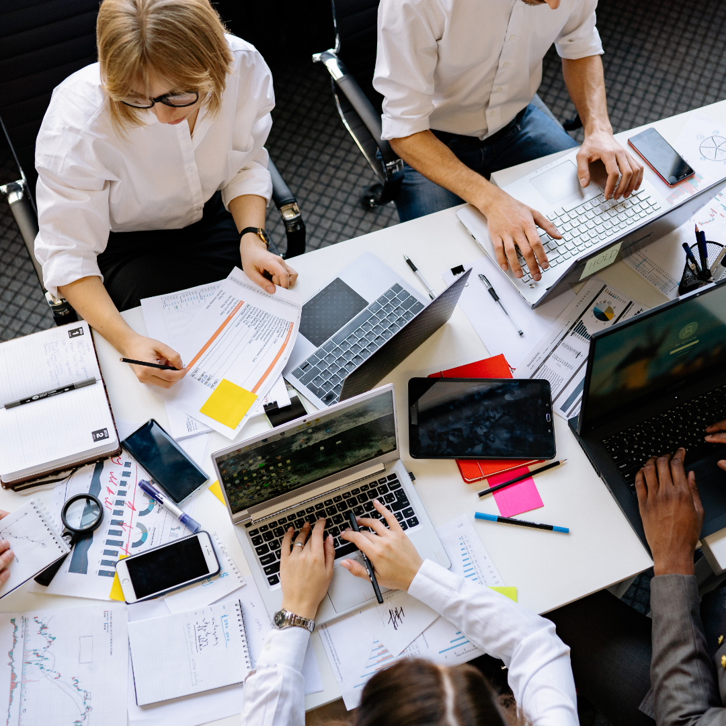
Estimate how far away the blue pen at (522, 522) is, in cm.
122.1
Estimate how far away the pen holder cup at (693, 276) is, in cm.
141.7
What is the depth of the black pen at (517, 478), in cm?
126.5
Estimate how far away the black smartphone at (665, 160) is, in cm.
154.7
